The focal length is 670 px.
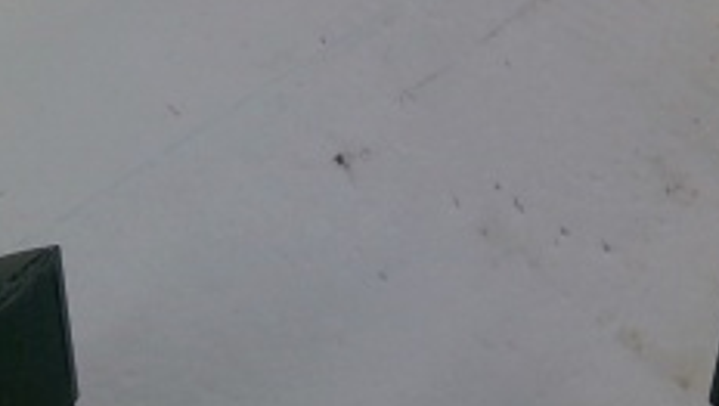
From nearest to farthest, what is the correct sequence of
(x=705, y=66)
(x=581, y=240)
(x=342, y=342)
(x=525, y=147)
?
1. (x=342, y=342)
2. (x=581, y=240)
3. (x=525, y=147)
4. (x=705, y=66)

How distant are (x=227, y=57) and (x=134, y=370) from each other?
120 millimetres

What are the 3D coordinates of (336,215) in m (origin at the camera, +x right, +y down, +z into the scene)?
(-0.007, 0.004, 0.204)

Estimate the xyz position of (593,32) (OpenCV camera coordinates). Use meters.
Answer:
(0.096, -0.070, 0.286)

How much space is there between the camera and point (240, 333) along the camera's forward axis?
0.573 ft

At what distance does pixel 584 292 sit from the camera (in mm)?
203

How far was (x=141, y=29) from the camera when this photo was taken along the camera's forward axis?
9.43 inches

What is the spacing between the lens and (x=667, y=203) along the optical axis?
233 mm

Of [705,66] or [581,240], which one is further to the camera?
[705,66]

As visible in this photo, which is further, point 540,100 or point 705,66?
point 705,66

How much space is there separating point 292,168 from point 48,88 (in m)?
0.085

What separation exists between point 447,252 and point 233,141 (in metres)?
0.076

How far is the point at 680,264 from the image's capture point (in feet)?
0.710

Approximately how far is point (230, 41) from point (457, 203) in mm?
101

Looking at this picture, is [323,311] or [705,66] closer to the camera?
[323,311]

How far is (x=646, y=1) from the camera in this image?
12.10 inches

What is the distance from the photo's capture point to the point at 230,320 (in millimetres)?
176

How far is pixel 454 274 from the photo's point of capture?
199 millimetres

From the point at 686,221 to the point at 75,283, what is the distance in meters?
0.193

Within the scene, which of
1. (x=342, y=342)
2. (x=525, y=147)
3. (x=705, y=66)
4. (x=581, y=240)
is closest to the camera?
(x=342, y=342)

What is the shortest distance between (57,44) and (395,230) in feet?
0.436

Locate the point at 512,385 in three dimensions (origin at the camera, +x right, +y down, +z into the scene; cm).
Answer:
(4.1, 4.9, 18.0)

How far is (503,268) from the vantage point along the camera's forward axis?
8.00 inches
